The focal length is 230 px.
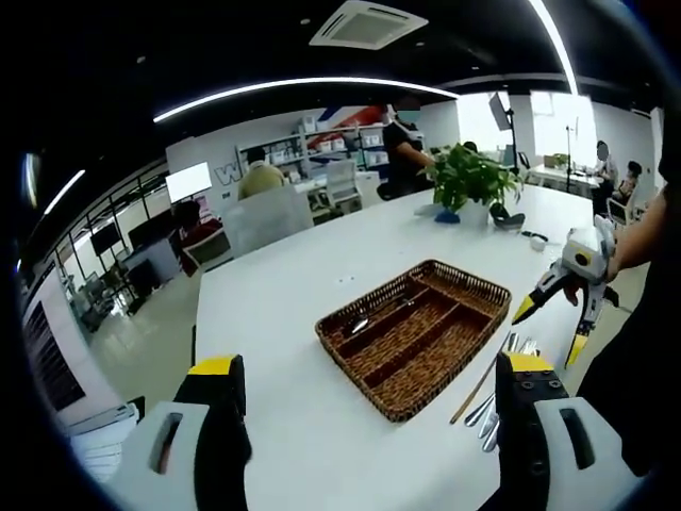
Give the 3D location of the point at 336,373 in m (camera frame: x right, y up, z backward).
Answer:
(-0.046, -0.206, -0.378)

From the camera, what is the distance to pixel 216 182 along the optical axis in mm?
3899

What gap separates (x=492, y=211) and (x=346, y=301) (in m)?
0.715

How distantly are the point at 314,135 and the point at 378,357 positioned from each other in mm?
5295

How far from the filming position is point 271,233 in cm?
113.7

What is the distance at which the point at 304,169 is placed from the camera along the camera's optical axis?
4.689 meters

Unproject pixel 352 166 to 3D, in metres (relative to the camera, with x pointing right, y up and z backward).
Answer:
(-0.120, 1.275, -2.820)

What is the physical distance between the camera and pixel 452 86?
12.894ft

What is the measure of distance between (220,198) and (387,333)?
16.485 ft

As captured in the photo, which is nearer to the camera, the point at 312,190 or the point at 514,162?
the point at 514,162

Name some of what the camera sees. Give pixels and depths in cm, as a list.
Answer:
- white table [277, 297]: 63.4 cm
- utensils [479, 412]: 25.2 cm
- brown wicker tray [468, 279]: 49.7 cm
- potted plant [468, 176]: 70.5 cm

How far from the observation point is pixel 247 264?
90.0cm

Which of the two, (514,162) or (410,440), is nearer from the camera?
(410,440)

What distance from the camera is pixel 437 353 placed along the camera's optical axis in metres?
0.373

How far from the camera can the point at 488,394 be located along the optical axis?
0.274 m

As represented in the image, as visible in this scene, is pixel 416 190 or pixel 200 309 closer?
pixel 200 309

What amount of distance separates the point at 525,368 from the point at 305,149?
532.7 cm

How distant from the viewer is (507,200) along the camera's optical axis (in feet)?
3.725
